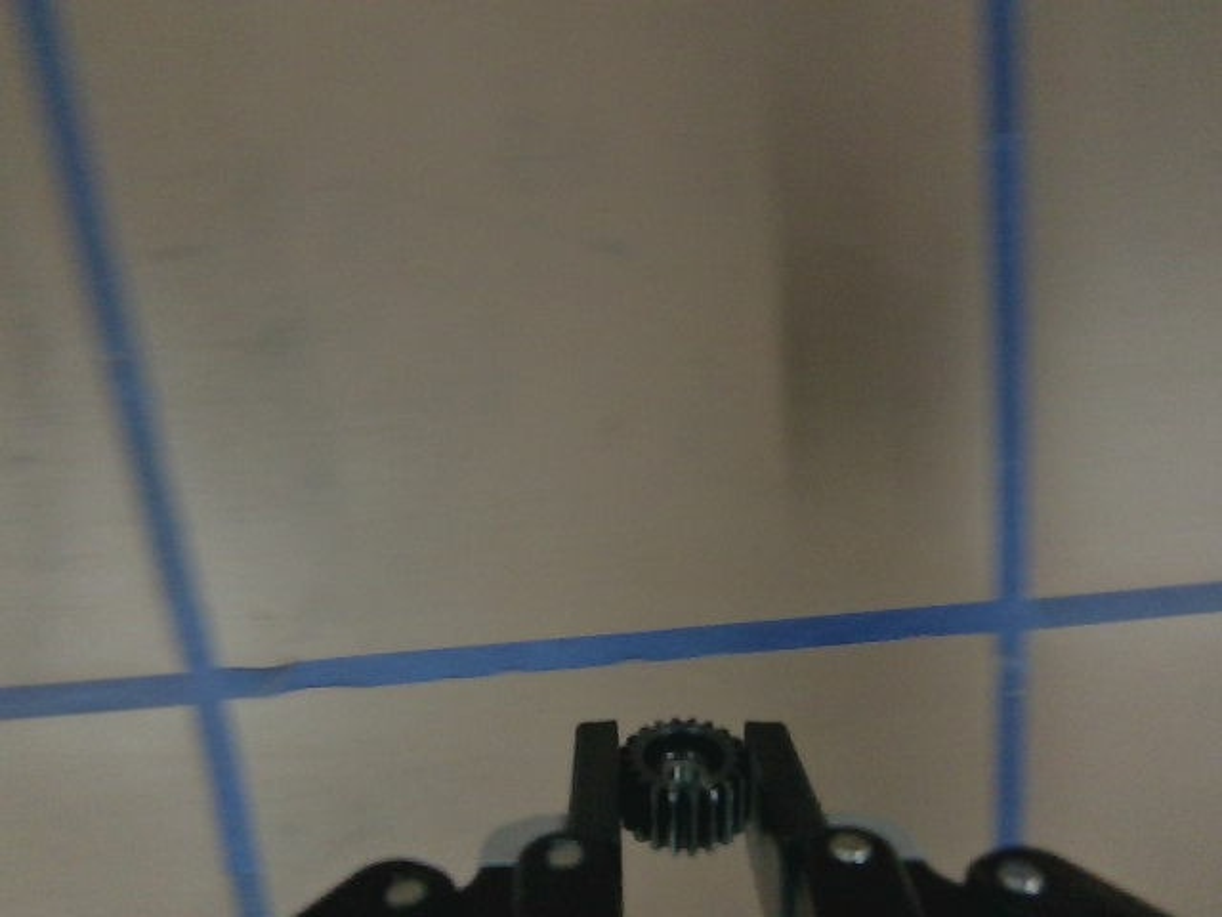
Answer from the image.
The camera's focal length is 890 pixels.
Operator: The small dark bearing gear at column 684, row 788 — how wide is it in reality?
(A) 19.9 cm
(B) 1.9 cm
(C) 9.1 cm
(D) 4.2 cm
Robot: (B) 1.9 cm
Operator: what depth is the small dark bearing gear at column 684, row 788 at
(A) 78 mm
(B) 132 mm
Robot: (B) 132 mm
